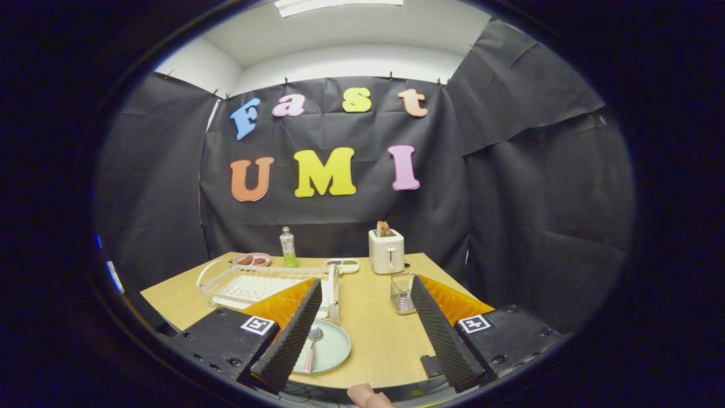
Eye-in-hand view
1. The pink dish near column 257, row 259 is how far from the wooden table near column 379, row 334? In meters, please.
Roughly 0.718 metres in a straight line.
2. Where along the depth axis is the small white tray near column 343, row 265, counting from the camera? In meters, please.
Estimated at 0.761 metres.
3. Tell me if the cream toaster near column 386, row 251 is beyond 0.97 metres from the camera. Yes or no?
No
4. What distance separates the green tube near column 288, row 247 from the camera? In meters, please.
About 0.732 metres.
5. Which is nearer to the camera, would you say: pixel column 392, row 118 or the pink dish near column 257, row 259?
The pink dish near column 257, row 259 is nearer.
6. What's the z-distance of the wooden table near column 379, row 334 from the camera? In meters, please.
I'd estimate 0.311 metres.
